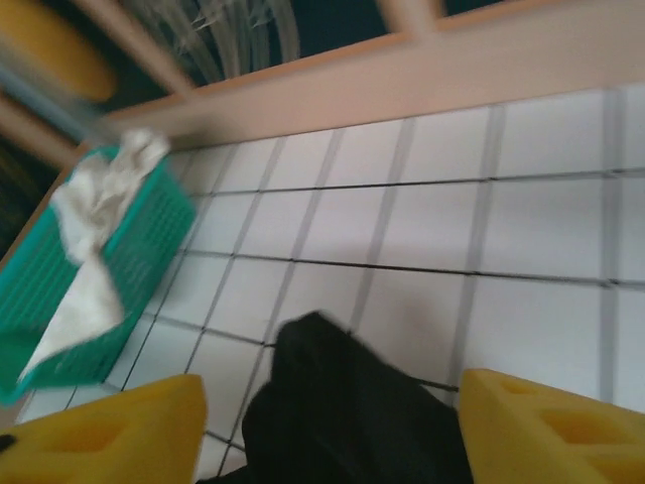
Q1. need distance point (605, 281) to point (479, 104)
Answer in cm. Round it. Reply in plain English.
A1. The distance from point (605, 281) to point (479, 104) is 23 cm.

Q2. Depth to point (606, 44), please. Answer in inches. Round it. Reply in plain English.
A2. From the lens, point (606, 44) is about 13 in away.

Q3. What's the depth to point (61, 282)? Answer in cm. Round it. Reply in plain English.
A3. From the lens, point (61, 282) is about 65 cm away.

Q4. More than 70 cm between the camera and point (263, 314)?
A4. No.

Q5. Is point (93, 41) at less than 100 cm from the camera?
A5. Yes.

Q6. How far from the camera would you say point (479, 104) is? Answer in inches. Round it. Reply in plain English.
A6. Point (479, 104) appears at a camera distance of 17 in.

